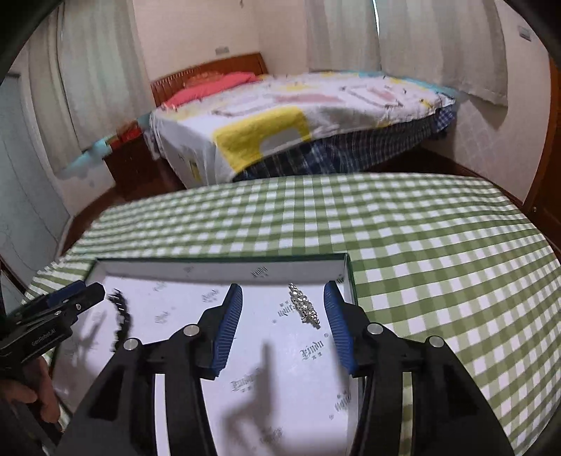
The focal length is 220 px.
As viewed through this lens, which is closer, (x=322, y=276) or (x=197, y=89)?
(x=322, y=276)

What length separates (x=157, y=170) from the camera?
1775mm

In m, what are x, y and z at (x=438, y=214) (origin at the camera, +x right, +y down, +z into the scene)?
(0.210, -0.028, 0.236)

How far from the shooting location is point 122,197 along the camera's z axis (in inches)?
65.67

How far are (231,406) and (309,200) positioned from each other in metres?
0.271

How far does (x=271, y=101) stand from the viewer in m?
0.543

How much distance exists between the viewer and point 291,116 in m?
0.419

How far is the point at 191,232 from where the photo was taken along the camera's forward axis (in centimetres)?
29.7

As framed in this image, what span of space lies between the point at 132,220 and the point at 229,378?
0.385 meters

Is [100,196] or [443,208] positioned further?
[100,196]

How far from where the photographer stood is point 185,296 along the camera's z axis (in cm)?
19.8

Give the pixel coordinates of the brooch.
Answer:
(304, 306)

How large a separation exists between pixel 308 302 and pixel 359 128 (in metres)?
0.550

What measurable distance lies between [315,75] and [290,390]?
1.824m

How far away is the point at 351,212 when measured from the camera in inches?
10.79

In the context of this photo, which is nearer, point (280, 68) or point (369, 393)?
point (369, 393)

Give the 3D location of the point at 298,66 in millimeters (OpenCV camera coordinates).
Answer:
(160, -1743, 1716)

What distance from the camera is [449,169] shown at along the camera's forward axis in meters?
1.118
